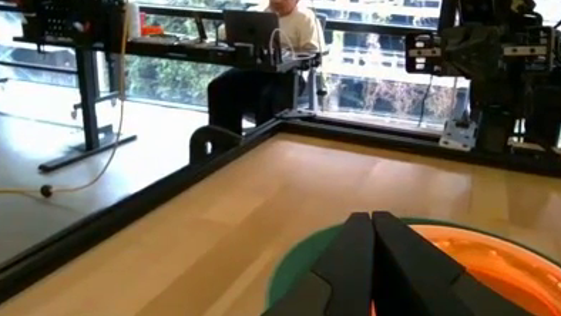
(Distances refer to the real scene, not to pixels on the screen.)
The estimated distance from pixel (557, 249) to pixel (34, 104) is 4166mm.
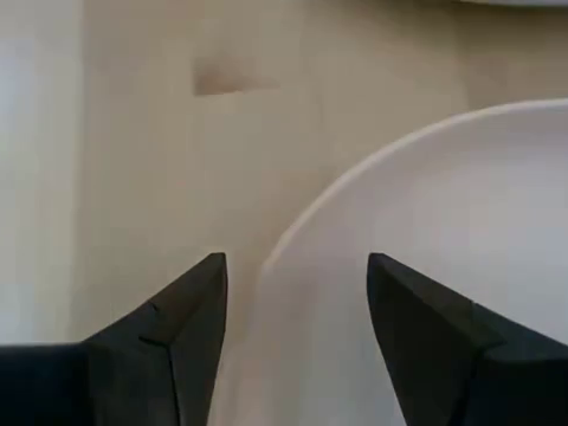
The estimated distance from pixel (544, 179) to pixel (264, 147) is 90mm.
